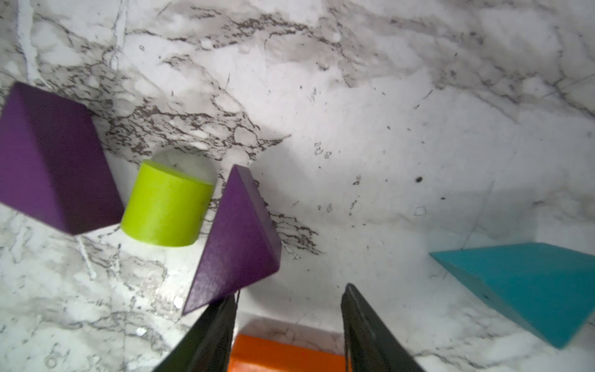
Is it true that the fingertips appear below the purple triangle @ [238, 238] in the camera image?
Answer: yes
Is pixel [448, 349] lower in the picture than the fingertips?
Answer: yes
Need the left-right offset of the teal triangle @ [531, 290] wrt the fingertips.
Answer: 0.09 m right
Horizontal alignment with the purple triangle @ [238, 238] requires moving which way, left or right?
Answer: left
